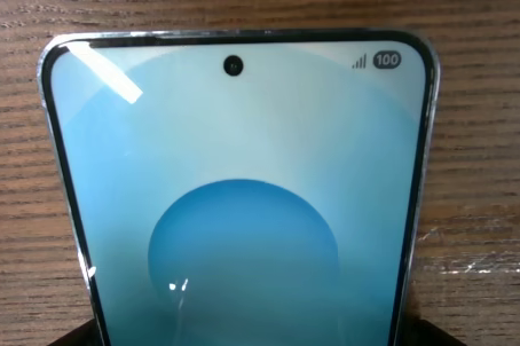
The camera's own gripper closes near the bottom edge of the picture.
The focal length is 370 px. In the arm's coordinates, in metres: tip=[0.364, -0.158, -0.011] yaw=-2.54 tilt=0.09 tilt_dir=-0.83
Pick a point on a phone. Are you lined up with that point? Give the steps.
Phone: pixel (239, 136)
Where the gripper would land: (261, 338)
Gap right in the picture ≈ -0.004 m
Gap up in the picture ≈ 0.052 m
Picture right, in the arm's axes = (cos(yaw), sin(yaw)) = (cos(-2.54), sin(-2.54)) = (-0.824, -0.566)
Picture up, in the arm's axes = (-sin(yaw), cos(yaw)) = (0.566, -0.824)
Move = gap right × picture right + gap up × picture up = -0.004 × (-0.824, -0.566) + 0.052 × (0.566, -0.824) = (0.033, -0.041) m
Goal = tip + move = (0.364, -0.158) + (0.033, -0.041) = (0.397, -0.199) m
Distance to move = √(0.033² + (-0.041)²) = 0.053 m
Lined up (within 0.02 m)? 0.053 ≥ 0.02, so no
